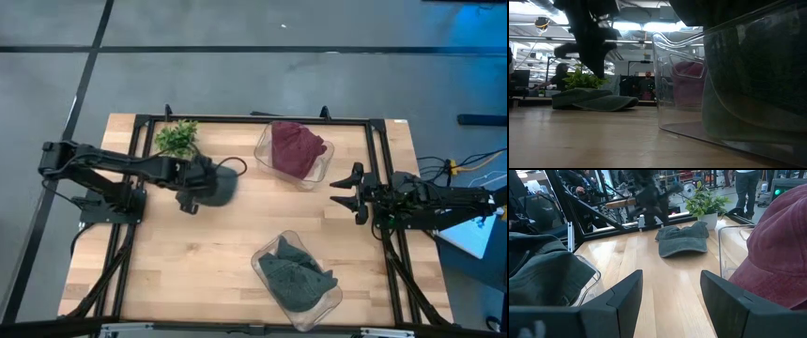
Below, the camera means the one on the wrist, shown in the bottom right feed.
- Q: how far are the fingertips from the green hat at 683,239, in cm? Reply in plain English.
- From the fingertips, the distance to the green hat at 683,239 comes to 38.4 centimeters.
